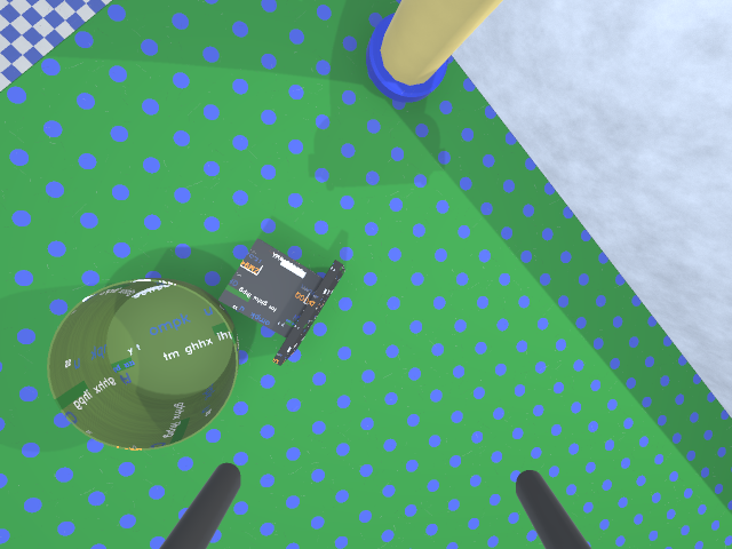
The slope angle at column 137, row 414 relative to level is 80 deg.
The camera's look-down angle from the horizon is 77 deg.
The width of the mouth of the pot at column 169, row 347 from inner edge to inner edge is 14 cm.
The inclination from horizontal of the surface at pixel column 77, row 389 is 85 deg.
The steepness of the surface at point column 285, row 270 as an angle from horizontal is 0 deg.
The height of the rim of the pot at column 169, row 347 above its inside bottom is 8 cm.
